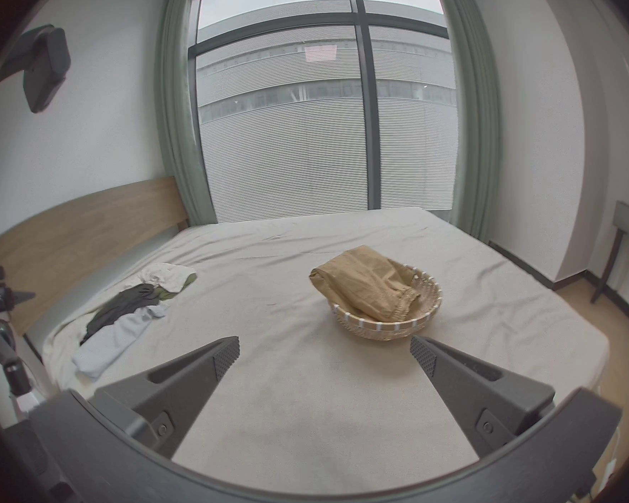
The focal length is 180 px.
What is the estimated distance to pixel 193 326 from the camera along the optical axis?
45.3 cm

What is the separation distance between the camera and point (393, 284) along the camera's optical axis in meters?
0.451

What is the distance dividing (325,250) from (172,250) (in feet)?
3.091

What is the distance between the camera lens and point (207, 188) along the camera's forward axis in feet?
4.522

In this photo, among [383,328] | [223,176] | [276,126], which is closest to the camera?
[383,328]

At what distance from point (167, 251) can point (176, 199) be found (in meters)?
0.576

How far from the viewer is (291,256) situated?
0.771 meters

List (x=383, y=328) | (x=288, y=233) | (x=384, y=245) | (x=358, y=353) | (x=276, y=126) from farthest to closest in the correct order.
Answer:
(x=276, y=126)
(x=288, y=233)
(x=384, y=245)
(x=358, y=353)
(x=383, y=328)

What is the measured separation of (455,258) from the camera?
1.971 feet

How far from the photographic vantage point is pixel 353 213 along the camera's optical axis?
128.6cm

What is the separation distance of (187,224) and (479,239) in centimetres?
257.8

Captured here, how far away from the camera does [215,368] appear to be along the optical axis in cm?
6.9

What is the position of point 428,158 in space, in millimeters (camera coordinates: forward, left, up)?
(1190, -880, 719)

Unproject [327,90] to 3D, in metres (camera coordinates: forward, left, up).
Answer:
(1.125, -0.083, 1.227)

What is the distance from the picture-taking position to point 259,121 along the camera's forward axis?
124.4cm

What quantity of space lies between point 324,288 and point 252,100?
5.165ft

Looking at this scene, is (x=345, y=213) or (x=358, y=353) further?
(x=345, y=213)

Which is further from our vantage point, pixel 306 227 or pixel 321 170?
pixel 321 170

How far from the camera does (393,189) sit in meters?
1.323

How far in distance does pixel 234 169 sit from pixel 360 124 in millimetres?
1081

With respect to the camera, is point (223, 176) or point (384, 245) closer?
point (384, 245)

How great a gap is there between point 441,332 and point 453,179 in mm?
1459

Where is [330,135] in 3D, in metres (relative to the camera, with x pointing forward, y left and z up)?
(1.276, -0.113, 0.895)
